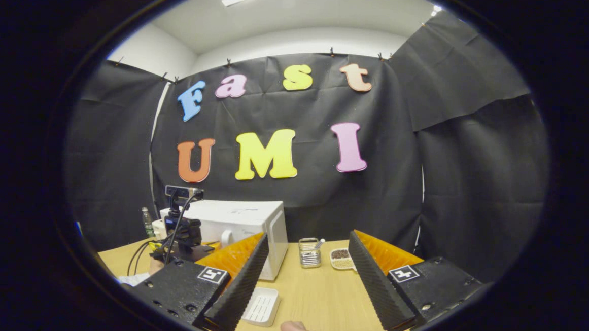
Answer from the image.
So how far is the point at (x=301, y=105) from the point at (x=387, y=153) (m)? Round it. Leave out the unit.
0.60
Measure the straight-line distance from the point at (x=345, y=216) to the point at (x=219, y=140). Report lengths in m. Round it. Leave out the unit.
0.89
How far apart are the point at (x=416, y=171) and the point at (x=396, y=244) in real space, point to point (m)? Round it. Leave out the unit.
0.51
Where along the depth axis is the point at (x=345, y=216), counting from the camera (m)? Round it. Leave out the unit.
0.80
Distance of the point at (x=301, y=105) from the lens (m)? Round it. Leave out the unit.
0.92
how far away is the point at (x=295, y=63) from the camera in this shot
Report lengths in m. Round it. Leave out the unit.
0.97
